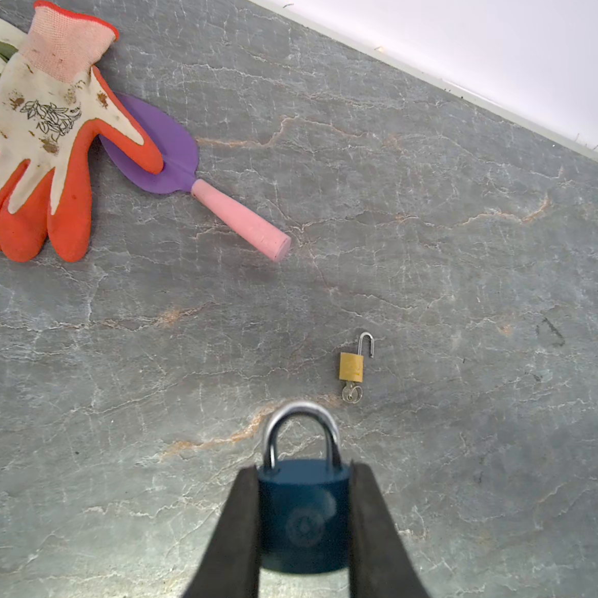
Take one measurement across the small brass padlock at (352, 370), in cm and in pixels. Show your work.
True size ≈ 6.6 cm
Edges: (344, 400), (363, 332)
Size in the image = √((363 - 344)² + (400 - 332)²) = 71 px
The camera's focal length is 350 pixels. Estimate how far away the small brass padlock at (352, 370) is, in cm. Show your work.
Distance from the camera = focal length · true size / size in the image = 350 · 6.6 / 71 = 32.5 cm
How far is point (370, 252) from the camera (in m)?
0.381
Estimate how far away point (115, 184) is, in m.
0.310
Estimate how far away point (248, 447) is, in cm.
29.6
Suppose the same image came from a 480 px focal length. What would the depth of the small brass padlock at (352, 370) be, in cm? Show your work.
Distance from the camera = focal length · true size / size in the image = 480 · 6.6 / 71 = 44.6 cm
